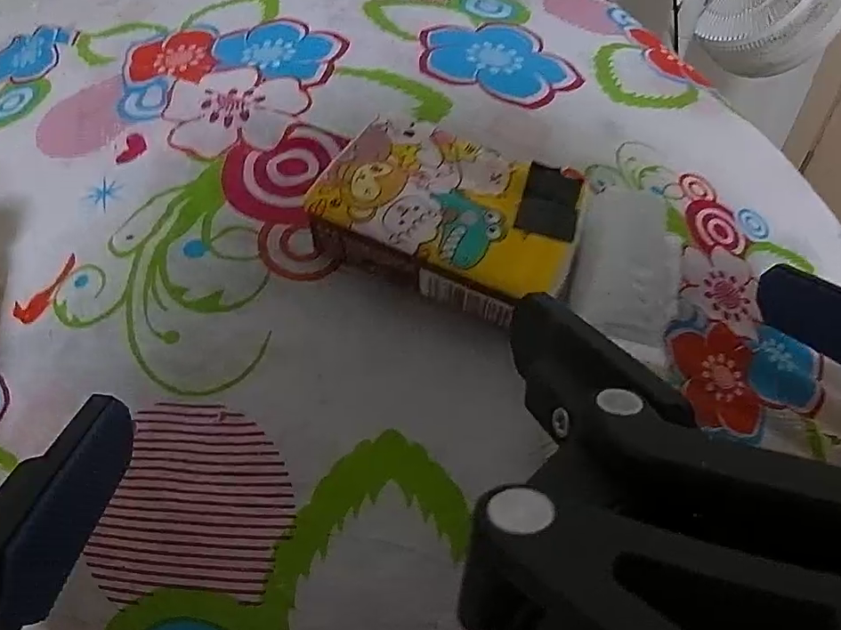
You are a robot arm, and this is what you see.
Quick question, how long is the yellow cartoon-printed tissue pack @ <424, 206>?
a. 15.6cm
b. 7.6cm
b.
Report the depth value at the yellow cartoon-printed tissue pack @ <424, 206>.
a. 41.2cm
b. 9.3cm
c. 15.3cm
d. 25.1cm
c.
